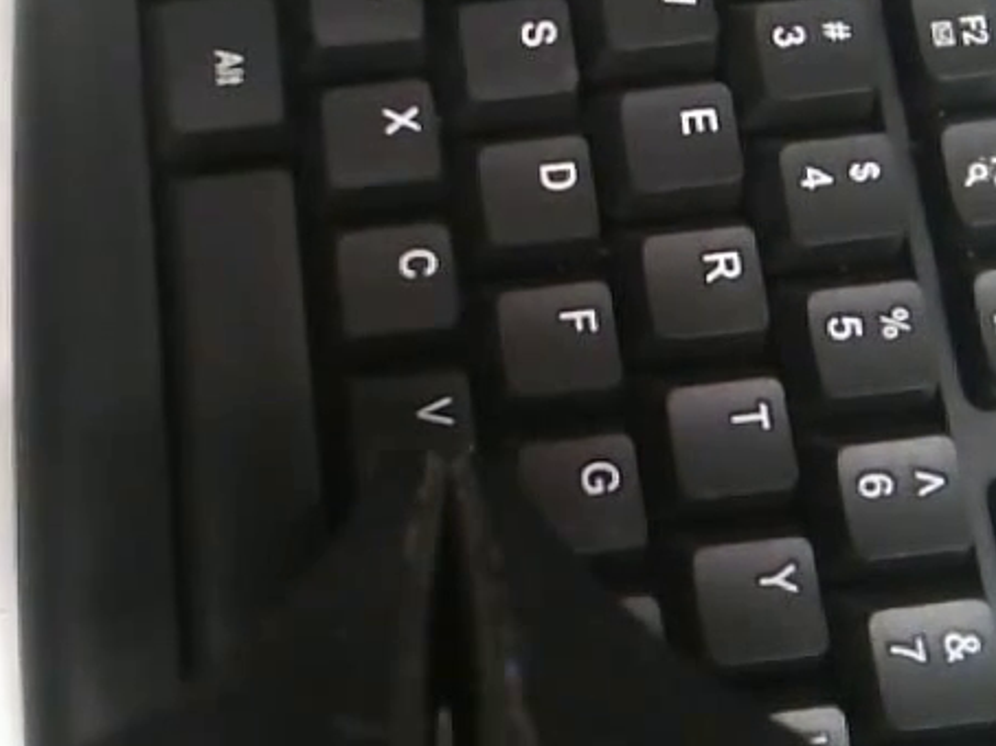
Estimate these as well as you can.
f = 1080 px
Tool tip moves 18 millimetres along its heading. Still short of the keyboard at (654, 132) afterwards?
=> Yep
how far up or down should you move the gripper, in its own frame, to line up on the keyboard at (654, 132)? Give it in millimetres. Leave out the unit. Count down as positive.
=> -43
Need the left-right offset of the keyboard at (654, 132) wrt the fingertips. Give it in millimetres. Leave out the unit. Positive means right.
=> 27
